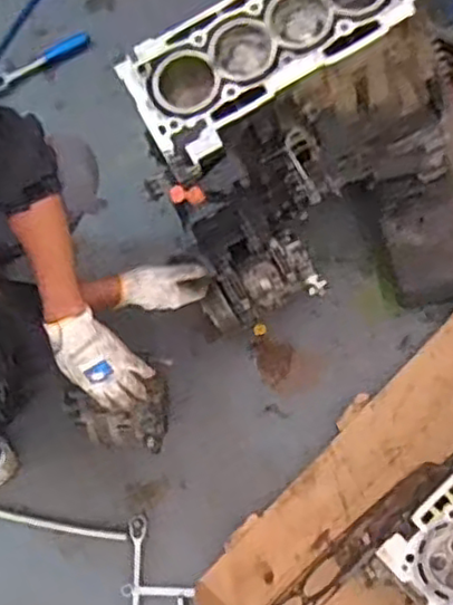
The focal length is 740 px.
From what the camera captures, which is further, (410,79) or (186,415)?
(186,415)

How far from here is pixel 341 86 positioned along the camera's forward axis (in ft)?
4.089

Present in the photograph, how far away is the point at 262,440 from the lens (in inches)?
53.08

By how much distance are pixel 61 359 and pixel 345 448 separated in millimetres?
517

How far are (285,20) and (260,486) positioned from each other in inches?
29.97

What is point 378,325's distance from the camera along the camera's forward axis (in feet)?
4.549

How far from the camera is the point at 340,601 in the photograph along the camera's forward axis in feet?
3.934

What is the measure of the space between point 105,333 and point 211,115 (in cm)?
35.8

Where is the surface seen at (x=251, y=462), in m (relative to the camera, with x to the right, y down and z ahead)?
(0.046, 0.293, 1.331)

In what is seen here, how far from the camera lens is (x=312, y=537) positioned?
1.257m

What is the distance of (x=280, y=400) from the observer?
1.371 metres

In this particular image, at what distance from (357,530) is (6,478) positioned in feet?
2.123

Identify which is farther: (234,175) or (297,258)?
(297,258)

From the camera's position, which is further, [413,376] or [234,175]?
[413,376]

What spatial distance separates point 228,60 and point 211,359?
570mm

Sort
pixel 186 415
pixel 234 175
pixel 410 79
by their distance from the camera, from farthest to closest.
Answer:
pixel 186 415 > pixel 410 79 > pixel 234 175

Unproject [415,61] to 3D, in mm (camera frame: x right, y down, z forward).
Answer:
(309, -388, 1219)

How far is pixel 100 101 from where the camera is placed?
166.9cm

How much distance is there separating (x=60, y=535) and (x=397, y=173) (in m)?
0.909

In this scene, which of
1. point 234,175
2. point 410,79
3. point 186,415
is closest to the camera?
point 234,175

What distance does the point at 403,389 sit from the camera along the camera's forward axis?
1353 millimetres

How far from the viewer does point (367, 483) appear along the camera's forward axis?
1284 millimetres

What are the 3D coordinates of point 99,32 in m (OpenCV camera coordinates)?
(-0.274, -0.592, 1.749)
